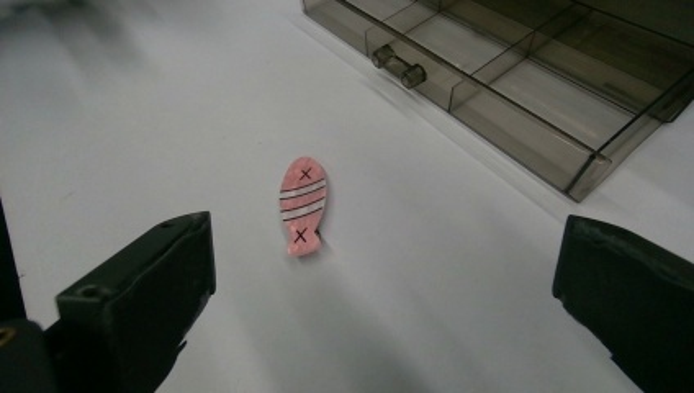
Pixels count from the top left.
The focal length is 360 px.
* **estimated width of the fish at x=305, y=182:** 2 cm.
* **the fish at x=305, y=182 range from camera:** 18 cm.
